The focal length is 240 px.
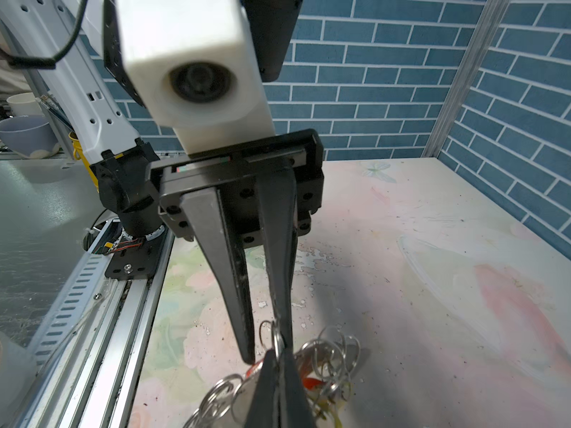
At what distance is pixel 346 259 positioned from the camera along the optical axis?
1.365ft

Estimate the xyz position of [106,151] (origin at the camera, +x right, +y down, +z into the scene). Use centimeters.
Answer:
(-22.6, -7.3, 29.9)

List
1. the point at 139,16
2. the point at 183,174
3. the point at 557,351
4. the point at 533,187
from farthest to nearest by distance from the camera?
the point at 533,187 > the point at 557,351 > the point at 183,174 > the point at 139,16

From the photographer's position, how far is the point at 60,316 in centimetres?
30.5

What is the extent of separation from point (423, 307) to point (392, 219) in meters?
0.192

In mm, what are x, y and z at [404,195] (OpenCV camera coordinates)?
(278, -39, 579)

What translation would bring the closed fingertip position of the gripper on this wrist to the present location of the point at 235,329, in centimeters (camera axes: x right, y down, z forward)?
(-1.6, -1.0, 0.5)

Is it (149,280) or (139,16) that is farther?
(149,280)

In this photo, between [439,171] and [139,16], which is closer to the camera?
[139,16]

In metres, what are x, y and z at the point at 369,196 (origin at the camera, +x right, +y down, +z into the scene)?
(0.192, -0.036, 0.567)

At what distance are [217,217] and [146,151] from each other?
302mm

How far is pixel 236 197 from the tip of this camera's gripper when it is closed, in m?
0.073

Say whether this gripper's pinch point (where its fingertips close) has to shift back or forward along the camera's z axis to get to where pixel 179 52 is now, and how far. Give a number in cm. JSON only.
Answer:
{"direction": "back", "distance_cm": 3.7}

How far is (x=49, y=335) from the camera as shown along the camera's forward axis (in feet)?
0.938

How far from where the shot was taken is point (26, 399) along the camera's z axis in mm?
237

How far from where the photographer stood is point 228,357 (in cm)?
28.4

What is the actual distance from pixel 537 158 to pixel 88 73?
0.801 metres

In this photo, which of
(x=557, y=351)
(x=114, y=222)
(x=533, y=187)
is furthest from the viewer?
(x=533, y=187)

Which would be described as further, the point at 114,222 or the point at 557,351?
the point at 114,222

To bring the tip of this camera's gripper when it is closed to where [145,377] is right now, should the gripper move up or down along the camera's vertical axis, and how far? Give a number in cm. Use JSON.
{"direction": "down", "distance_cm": 12.0}

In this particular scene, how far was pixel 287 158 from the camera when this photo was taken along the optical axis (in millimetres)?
129

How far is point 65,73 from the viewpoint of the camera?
268mm

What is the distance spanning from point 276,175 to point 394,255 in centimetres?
37.6

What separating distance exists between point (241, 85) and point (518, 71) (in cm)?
76.9

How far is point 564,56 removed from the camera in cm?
49.1

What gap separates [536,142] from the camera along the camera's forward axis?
53.3cm

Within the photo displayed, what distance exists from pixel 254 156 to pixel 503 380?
0.384 metres
